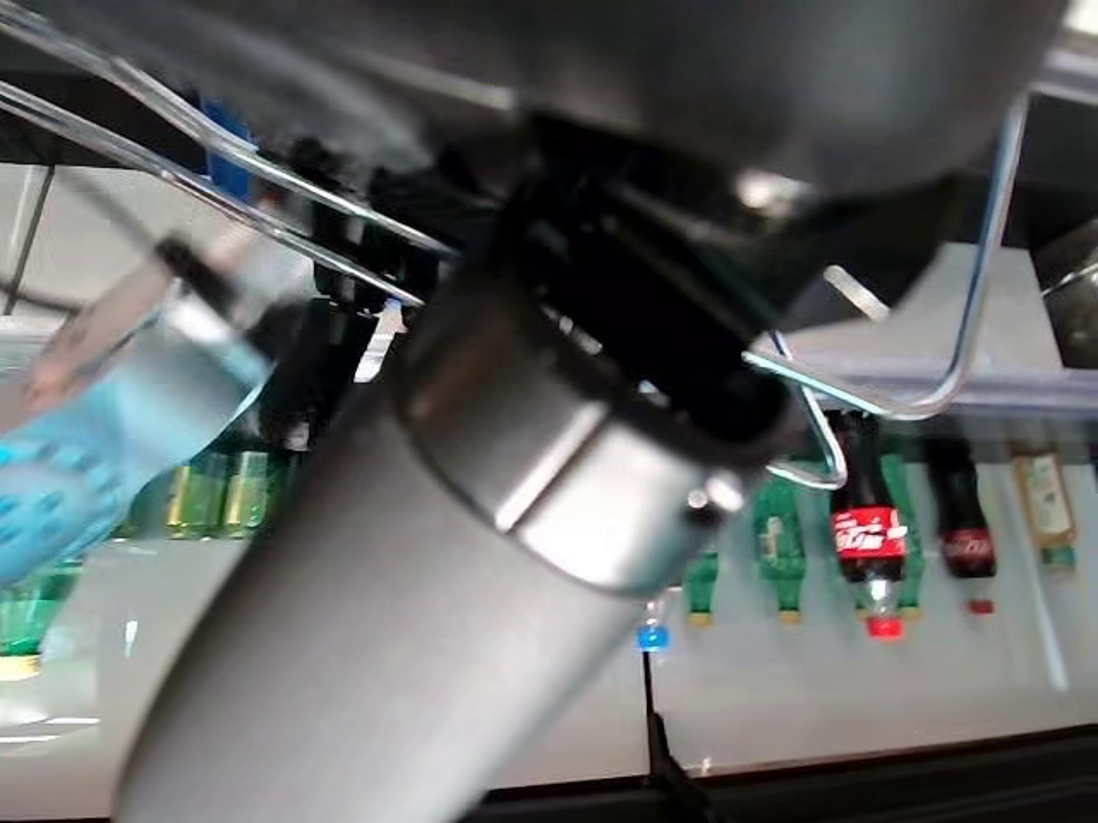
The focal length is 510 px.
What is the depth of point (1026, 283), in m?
0.873
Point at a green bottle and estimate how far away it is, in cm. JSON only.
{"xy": [779, 544], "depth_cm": 64.9}
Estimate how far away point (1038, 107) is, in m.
0.610
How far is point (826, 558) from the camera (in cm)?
69.7
